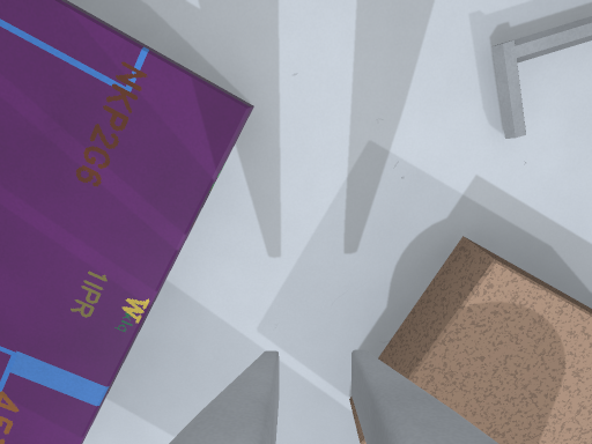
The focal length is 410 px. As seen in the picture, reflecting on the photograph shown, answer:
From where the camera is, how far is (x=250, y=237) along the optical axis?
0.501 ft

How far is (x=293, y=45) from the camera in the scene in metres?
0.135

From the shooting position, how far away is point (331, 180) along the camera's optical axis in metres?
0.148

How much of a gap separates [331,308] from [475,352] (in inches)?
2.10

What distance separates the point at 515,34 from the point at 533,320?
3.77 inches

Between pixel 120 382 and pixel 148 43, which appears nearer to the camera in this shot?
pixel 148 43

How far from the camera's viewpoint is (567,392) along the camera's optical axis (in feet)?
0.486

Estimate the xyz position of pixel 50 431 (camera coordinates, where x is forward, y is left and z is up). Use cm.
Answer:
(14.8, 8.8, -7.5)

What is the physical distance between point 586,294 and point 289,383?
126 millimetres

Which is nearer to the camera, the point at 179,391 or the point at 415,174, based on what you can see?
the point at 415,174

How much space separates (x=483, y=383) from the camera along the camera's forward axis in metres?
0.145

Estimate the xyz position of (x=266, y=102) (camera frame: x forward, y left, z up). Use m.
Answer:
(0.139, 0.010, 0.040)

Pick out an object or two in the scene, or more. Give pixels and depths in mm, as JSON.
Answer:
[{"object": "box", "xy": [498, 350], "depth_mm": 142}]

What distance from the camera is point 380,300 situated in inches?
6.40

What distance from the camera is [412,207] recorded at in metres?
0.152

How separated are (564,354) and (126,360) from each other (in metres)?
0.163

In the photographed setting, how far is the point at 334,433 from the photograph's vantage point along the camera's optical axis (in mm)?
180
